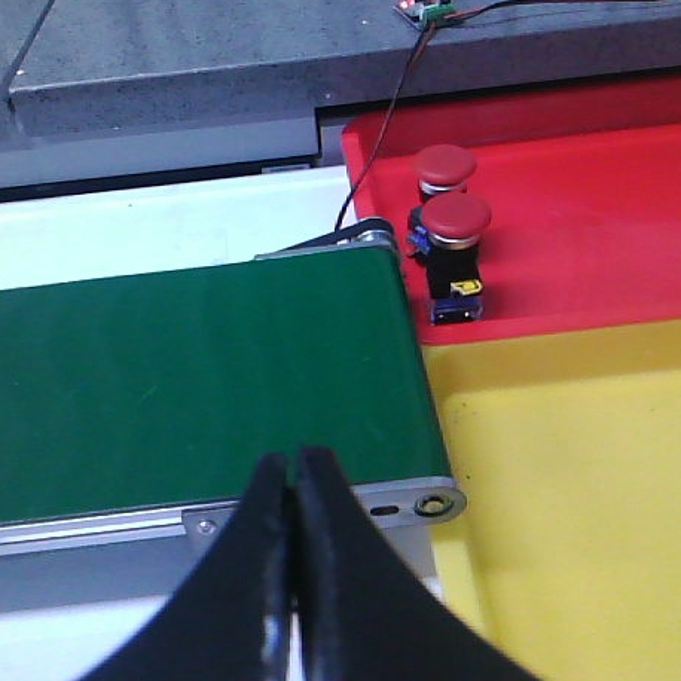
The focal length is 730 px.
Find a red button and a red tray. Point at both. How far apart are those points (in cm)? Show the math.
Red button: at (454, 214), depth ≈ 40.1 cm
Red tray: at (626, 188), depth ≈ 52.6 cm
Difference across the image ≈ 15.5 cm
Depth difference = 52.6 - 40.1 = 12.5 cm
Total distance = sqrt(difference across the image^2 + depth difference^2) = sqrt(15.5^2 + 12.5^2) = 19.9 cm
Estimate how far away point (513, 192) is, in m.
0.538
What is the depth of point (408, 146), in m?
0.583
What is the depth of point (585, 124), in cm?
57.5
